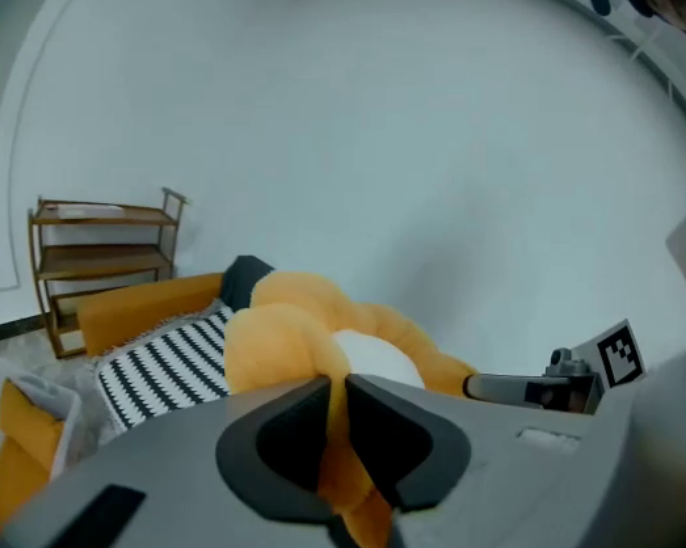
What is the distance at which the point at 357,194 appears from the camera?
684 millimetres

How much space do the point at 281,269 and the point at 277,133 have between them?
1.992 ft

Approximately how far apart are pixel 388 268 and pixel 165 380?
2.714ft

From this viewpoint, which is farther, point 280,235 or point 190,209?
point 190,209

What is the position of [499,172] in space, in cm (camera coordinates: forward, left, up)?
(52.7, -52.9, 34.4)

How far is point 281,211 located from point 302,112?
444 millimetres

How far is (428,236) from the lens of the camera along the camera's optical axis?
2.083 ft

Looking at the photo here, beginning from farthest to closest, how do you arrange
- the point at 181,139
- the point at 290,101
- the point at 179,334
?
the point at 181,139
the point at 290,101
the point at 179,334

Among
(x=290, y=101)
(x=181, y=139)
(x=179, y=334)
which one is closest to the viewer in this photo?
(x=179, y=334)

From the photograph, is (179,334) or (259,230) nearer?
(179,334)

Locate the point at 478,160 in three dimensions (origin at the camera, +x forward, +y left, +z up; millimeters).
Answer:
(543, -459, 385)

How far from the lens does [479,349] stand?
62.5cm

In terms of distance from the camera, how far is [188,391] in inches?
18.12

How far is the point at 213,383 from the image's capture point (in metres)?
0.531

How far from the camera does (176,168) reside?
33.24 inches

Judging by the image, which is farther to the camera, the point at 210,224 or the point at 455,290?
the point at 210,224

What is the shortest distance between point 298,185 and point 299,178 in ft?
0.090

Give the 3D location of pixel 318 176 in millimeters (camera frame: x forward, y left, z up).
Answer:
(715, 95, 379)

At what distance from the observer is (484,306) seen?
0.605 m

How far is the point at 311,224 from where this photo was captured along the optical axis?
75.3 cm

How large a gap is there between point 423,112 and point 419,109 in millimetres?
18

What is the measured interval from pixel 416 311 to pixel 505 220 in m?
0.443

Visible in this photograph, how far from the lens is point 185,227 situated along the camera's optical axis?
0.994 metres
